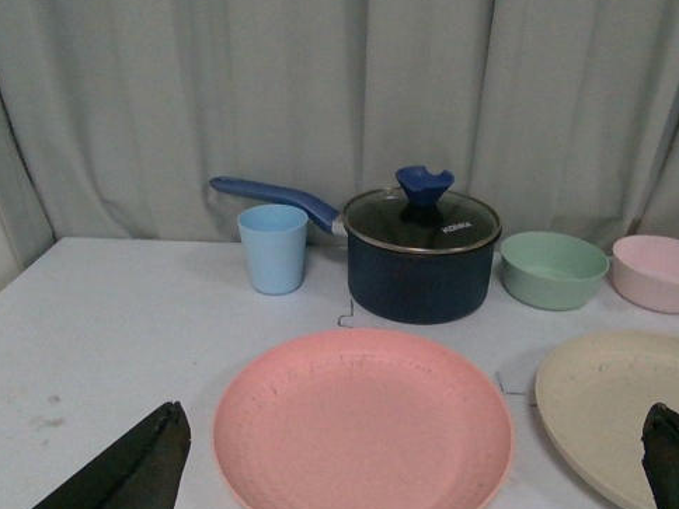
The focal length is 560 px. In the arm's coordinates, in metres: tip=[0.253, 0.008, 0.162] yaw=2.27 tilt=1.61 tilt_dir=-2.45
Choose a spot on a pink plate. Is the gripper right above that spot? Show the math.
Pink plate: pixel (365, 436)
Where the gripper would land: below the image
Offset right in the image ≈ 0.010 m
Offset up in the image ≈ 0.258 m
Image right, in the arm's axes = (cos(yaw), sin(yaw)) = (cos(2.27), sin(2.27)) = (-0.644, 0.765)
Image up, in the arm's axes = (-sin(yaw), cos(yaw)) = (-0.765, -0.644)
Move = offset right · image right + offset up · image up = 0.010 · (-0.644, 0.765) + 0.258 · (-0.765, -0.644) = (-0.204, -0.159) m
Target = tip + move = (0.253, 0.008) + (-0.204, -0.159) = (0.049, -0.151) m
Length of the move = √((-0.204)² + (-0.159)²) = 0.259 m
Lined up (within 0.02 m)? 0.259 ≥ 0.02, so no
